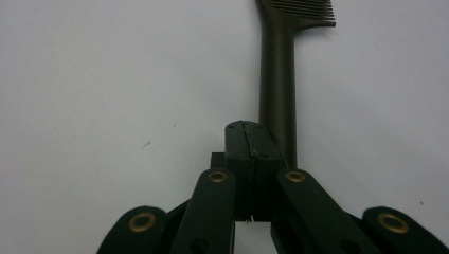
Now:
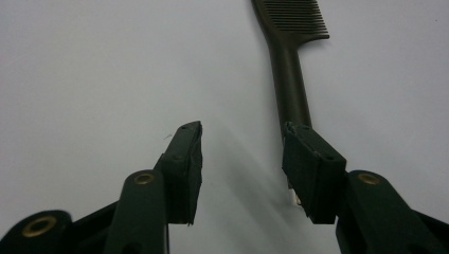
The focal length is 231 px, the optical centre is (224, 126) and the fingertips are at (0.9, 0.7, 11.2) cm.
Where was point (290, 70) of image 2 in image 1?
[280, 56]
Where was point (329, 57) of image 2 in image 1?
[334, 46]
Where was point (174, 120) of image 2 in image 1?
[150, 125]
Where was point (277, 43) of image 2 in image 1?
[271, 25]
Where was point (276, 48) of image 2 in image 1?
[269, 30]
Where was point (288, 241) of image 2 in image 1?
out of view
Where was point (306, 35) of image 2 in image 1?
[308, 20]
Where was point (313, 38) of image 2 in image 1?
[316, 24]
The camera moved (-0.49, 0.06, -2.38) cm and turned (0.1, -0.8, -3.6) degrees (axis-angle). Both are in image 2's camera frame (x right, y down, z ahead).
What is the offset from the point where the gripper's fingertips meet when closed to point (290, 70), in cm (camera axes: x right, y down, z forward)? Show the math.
Same point in image 1: (280, 56)
Lens distortion: small
With the camera's turn undone = (280, 56) rotated by (-0.1, 0.8, 3.6) degrees = (288, 60)
Disparity in y = 60 - 70 = -10 px
Pixels from centre = 60 - 126 = -66 px
Depth = (focal length * move down - pixels from centre * move ahead) / disparity = (231 * 0.06 - (-66) * (-2.38)) / (-10) = (13.86 - 157.08) / (-10) = -143.22 / (-10) = 14.3 cm
Right of the camera = (x - centre x) * depth / focal length = (290 - 224) * 14.3 / 231 = 4.1 cm
Down from the camera = (y - centre y) * depth / focal length = (70 - 126) * 14.3 / 231 = -3.5 cm
From the fingertips = (right, down, depth) - fingertips = (4.1, -3.5, 14.3) - (0.9, 0.7, 11.2) = (3.2, -4.2, 3.1) cm
Would closing now pinch that exact spot? no
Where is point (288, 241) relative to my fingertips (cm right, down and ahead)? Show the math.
Same point in image 1: out of view, so can't triangulate
Depth ≈ 13.3 cm
Right of the camera = (x - centre x) * depth / focal length = (288 - 224) * 13.3 / 231 = 3.7 cm
Down from the camera = (y - centre y) * depth / focal length = (241 - 126) * 13.3 / 231 = 6.6 cm
From the fingertips = (right, down, depth) - fingertips = (3.7, 6.6, 13.3) - (0.9, 0.7, 11.2) = (2.8, 5.9, 2.1) cm
Would closing now pinch that exact spot? no
